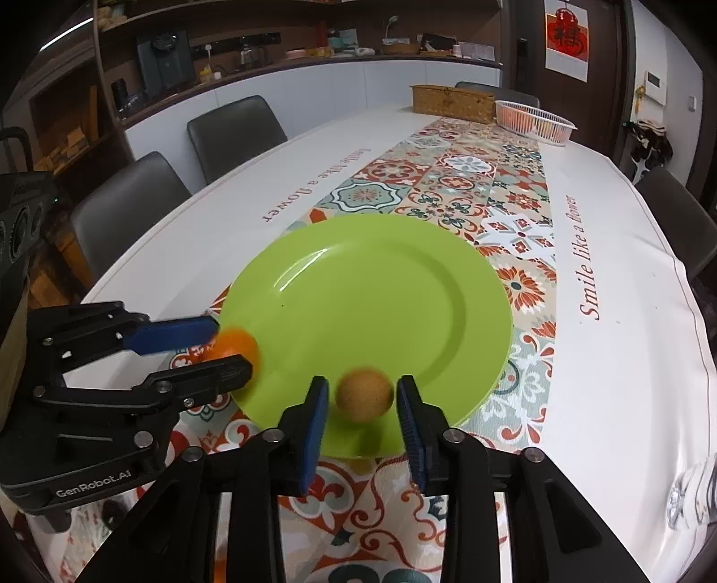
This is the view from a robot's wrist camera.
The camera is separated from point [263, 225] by 31.0 cm.
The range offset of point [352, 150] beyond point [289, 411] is 36.6 cm.
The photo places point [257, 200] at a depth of 36.0 cm.
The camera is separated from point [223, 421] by 16.0 cm.
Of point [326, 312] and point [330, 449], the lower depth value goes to point [330, 449].
